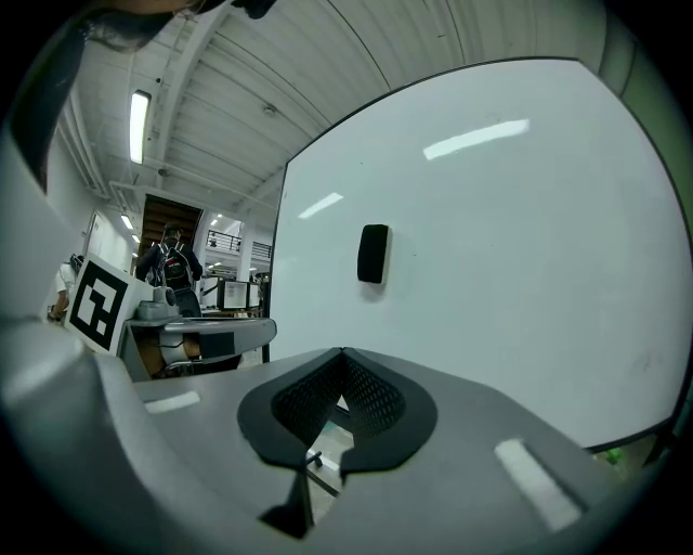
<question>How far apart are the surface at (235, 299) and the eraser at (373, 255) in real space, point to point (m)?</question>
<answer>approx. 2.560 m</answer>
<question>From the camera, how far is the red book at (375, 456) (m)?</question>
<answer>not in this picture</answer>
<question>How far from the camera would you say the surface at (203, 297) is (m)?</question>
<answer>approx. 2.534 m</answer>
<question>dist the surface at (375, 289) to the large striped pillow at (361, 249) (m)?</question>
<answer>can't see any large striped pillow</answer>
